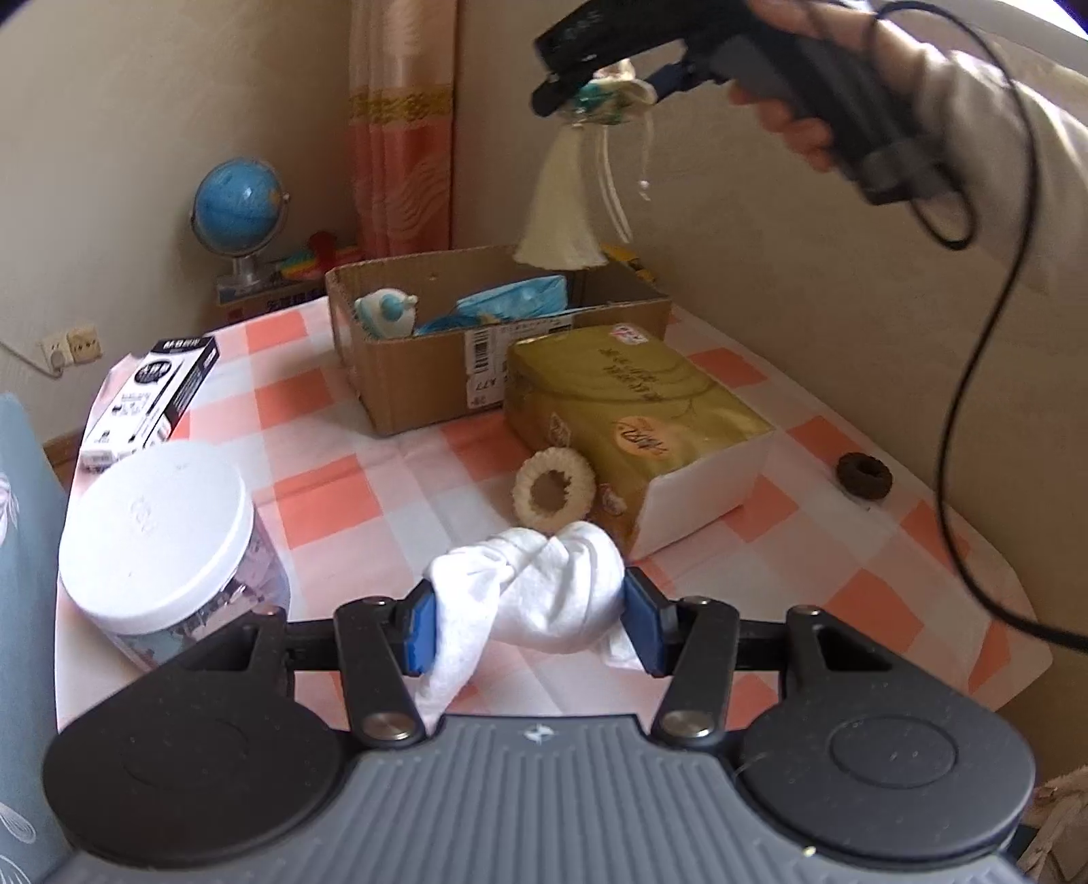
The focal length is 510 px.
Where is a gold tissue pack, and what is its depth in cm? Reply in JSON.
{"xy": [633, 415], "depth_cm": 24.6}
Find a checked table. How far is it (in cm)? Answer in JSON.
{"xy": [320, 402], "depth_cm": 33.8}
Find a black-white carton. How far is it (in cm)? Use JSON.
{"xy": [157, 395], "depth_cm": 30.2}
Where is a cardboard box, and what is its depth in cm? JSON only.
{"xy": [436, 368], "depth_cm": 29.3}
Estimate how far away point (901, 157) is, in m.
0.137
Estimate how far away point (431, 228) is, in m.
0.873
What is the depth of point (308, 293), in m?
0.958
